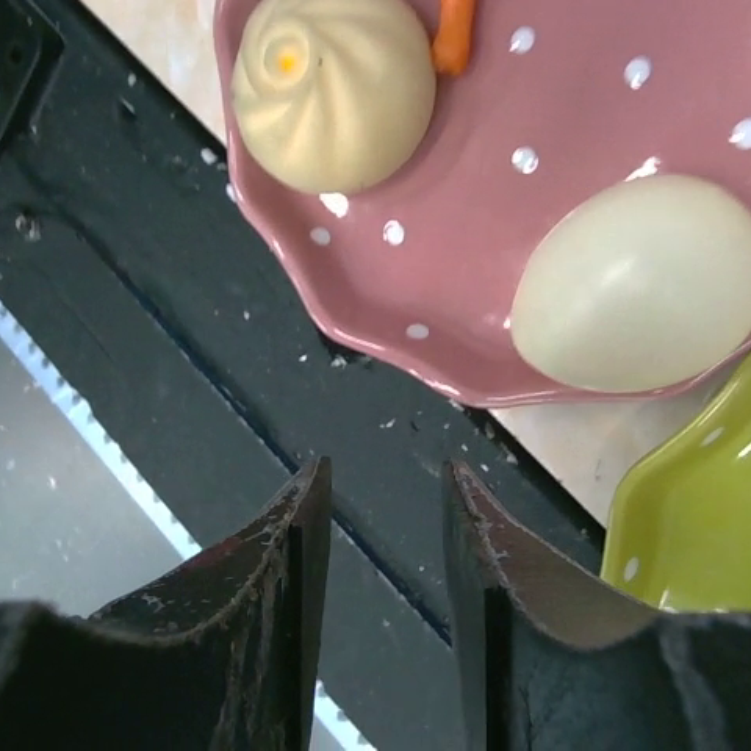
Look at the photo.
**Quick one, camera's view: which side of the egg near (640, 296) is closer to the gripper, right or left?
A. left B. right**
A

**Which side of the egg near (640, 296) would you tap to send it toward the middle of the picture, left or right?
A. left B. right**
B

